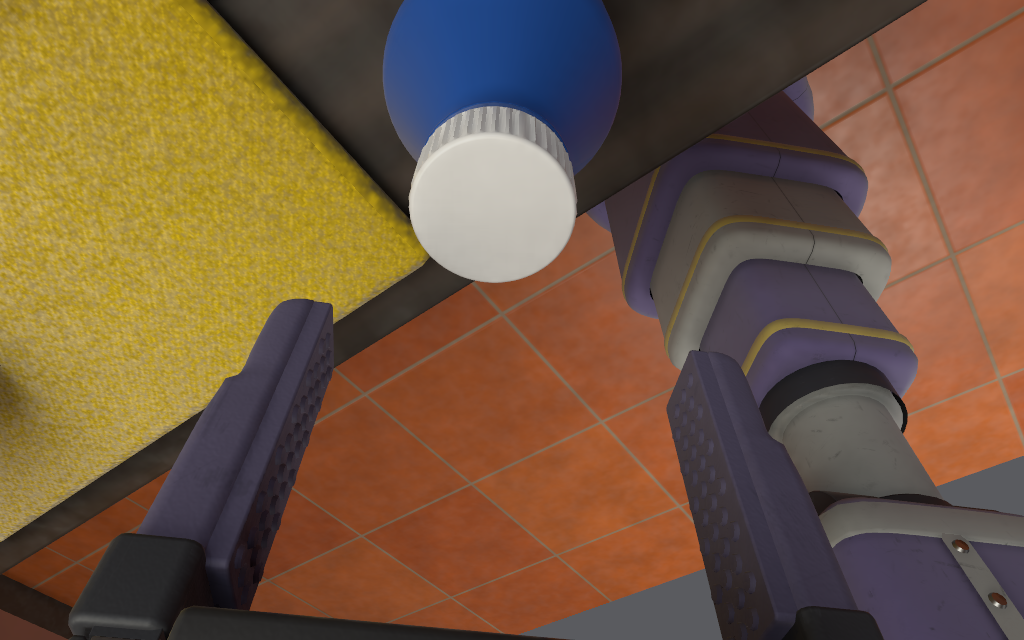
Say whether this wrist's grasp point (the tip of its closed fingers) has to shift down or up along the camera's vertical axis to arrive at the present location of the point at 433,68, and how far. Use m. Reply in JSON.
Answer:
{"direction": "up", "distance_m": 0.073}

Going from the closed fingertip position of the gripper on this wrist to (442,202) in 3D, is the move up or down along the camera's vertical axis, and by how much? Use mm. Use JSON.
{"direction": "up", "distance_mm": 32}

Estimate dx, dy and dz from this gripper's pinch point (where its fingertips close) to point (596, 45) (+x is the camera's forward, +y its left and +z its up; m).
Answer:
(0.052, -0.024, 0.085)

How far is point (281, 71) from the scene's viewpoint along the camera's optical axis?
37.5 centimetres

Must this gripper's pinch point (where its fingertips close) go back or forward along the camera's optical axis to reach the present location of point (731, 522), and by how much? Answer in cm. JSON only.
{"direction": "back", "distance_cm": 3.1}

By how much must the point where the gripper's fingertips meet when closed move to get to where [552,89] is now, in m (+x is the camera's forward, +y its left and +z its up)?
(0.032, -0.011, 0.065)

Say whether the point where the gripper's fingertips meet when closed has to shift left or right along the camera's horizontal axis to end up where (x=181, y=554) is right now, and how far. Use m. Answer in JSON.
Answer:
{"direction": "left", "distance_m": 0.038}

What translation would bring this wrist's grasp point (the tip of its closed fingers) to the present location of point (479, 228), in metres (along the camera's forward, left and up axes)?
(0.010, 0.006, 0.027)

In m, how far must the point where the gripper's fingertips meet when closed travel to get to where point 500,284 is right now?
1.36

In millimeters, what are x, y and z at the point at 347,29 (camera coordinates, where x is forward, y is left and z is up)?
(361, 91, 161)

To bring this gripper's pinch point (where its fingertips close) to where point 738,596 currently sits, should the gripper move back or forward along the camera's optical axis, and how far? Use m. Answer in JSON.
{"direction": "back", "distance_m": 0.037}

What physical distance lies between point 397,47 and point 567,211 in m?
0.09

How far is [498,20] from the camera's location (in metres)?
0.17

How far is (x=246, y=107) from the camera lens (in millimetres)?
363

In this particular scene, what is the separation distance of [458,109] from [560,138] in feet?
0.08

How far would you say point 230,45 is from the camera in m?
0.35

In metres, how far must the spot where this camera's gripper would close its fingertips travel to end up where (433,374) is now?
1.55

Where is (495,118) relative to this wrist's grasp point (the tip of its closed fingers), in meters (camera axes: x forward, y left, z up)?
(0.003, 0.003, 0.049)

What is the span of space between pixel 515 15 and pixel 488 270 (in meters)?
0.07

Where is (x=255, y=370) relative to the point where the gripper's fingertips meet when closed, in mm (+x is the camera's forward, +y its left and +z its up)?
(-26, 41, -1)
